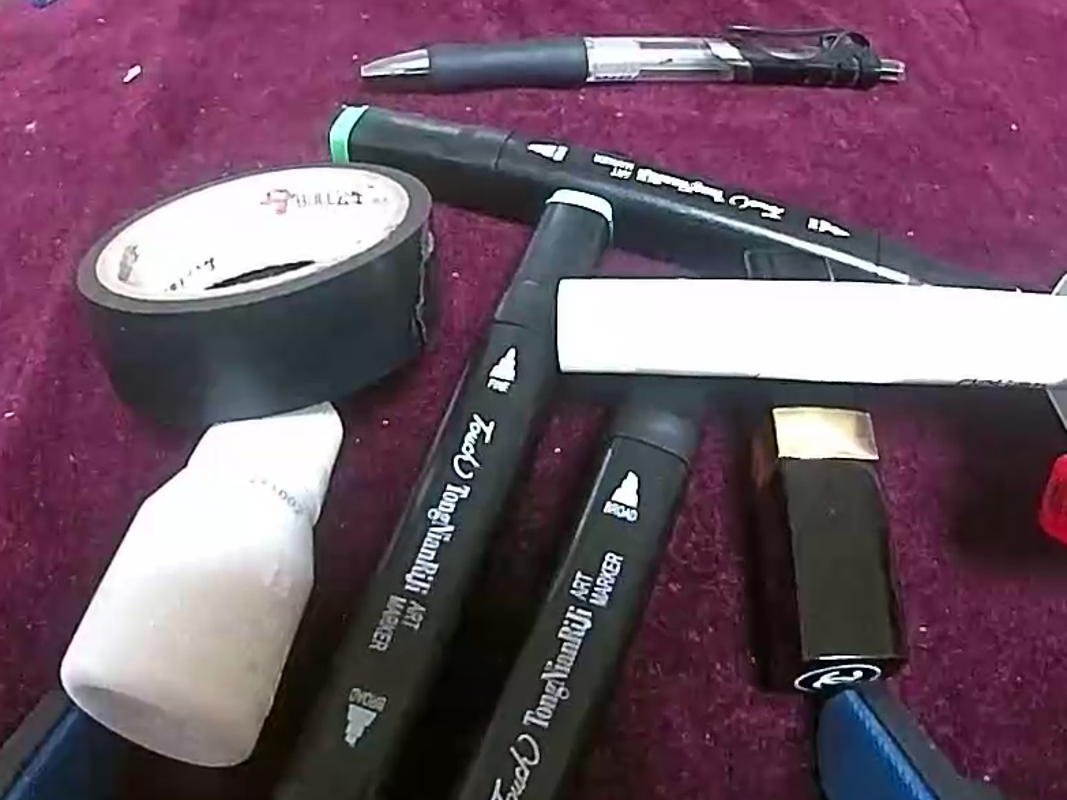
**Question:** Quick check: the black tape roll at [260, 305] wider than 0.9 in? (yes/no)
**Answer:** Yes

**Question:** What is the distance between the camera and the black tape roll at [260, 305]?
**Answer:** 10.7 cm

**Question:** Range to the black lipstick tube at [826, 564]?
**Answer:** 10.5 cm

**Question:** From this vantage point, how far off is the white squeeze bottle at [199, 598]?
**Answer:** 9.6 cm

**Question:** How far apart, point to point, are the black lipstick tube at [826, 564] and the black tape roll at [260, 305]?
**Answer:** 8.3 cm

